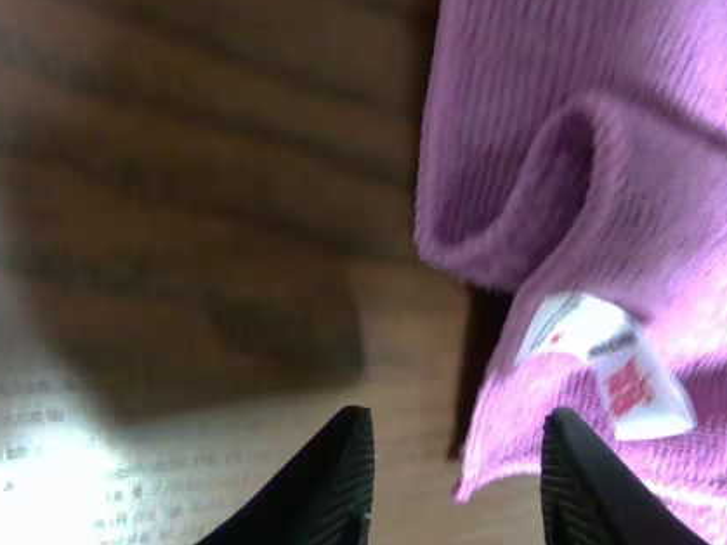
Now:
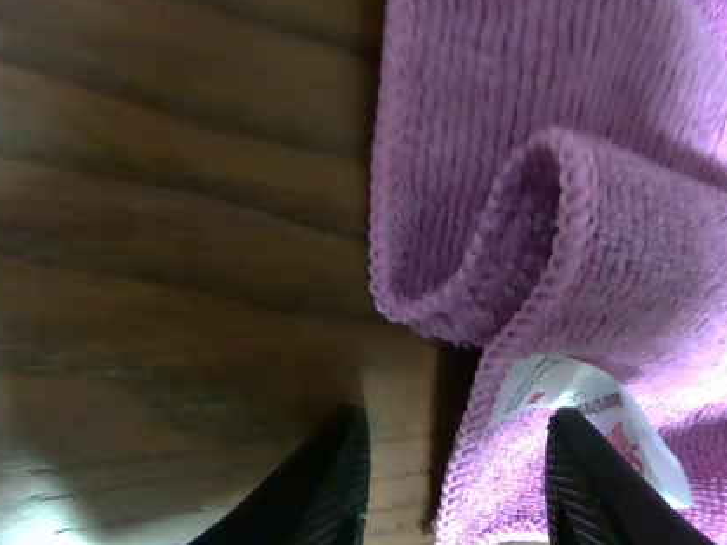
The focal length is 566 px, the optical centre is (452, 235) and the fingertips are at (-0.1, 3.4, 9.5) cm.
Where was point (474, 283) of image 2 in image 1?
[511, 231]
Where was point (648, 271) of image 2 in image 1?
[665, 223]
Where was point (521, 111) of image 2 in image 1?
[560, 78]
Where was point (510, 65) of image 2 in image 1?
[554, 36]
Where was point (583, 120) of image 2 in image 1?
[613, 87]
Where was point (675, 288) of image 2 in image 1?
[687, 240]
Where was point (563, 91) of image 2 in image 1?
[598, 60]
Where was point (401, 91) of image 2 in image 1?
[454, 56]
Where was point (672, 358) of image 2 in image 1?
[681, 303]
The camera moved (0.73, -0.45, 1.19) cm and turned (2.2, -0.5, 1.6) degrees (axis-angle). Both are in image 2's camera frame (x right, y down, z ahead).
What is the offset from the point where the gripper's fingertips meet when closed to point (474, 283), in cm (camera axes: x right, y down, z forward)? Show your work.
Match in image 1: (511, 231)
Lens distortion: small
Corrected for the turn = (511, 231) rotated by (-2.2, 0.5, -1.6) degrees = (516, 251)
Parallax in x = 516 - 474 = 42 px
Pixels from centre = 516 - 452 = 64 px
Depth = (focal length × move right - pixels from centre × move ahead) / parallax = (566 × 0.73 - 64 × 1.19) / 42 = (413.18 - 76.16) / 42 = 337.02 / 42 = 8.0 cm
Right of the camera = (x - centre x) × depth / focal length = (474 - 452) × 8.0 / 566 = 0.3 cm
Down from the camera = (y - centre y) × depth / focal length = (283 - 235) × 8.0 / 566 = 0.7 cm
From the fingertips = (right, down, depth) - fingertips = (0.3, 0.7, 8.0) - (-0.1, 3.4, 9.5) = (0.4, -2.7, -1.5) cm
Between the fingers? no
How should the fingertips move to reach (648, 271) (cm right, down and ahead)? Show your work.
Match in image 1: (665, 223)
Lens distortion: small
Corrected for the turn = (665, 223) rotated by (-2.2, 0.5, -1.6) degrees = (670, 239)
Parallax in y = 239 - 271 = -32 px
Pixels from centre = 239 - 235 = 4 px
Depth = (focal length × move down - pixels from centre × move ahead) / parallax = (566 × (-0.45) - 4 × 1.19) / (-32) = (-254.7 - 4.76) / (-32) = -259.46 / (-32) = 8.1 cm
Right of the camera = (x - centre x) × depth / focal length = (648 - 452) × 8.1 / 566 = 2.8 cm
Down from the camera = (y - centre y) × depth / focal length = (271 - 235) × 8.1 / 566 = 0.5 cm
From the fingertips = (right, down, depth) - fingertips = (2.8, 0.5, 8.1) - (-0.1, 3.4, 9.5) = (2.9, -2.9, -1.4) cm
Between the fingers? no
